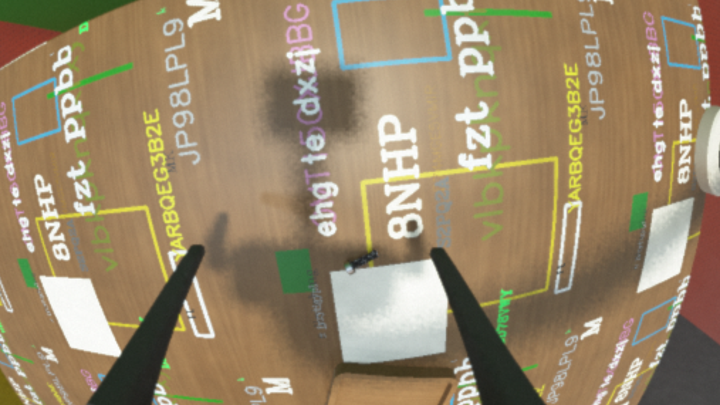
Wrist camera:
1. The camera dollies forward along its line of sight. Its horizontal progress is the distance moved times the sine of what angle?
16 degrees.
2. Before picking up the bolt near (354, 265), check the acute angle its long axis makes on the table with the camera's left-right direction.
30 degrees.
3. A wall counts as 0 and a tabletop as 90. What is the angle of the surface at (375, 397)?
90 degrees.
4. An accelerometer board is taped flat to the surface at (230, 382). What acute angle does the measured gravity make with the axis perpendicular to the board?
0 degrees.
